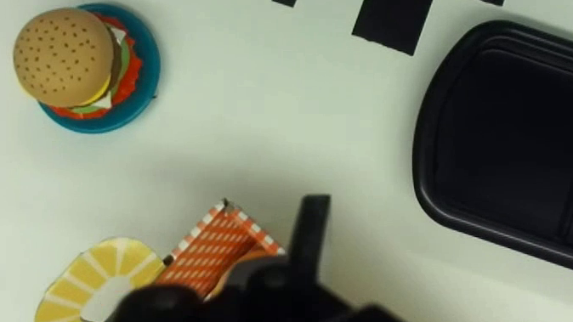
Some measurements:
### Point to the toy burger.
(63, 55)

### Point to a black baking tray, then give the depth in centimeters.
(526, 143), 44.7 centimeters

### Point to a blue plate.
(144, 83)

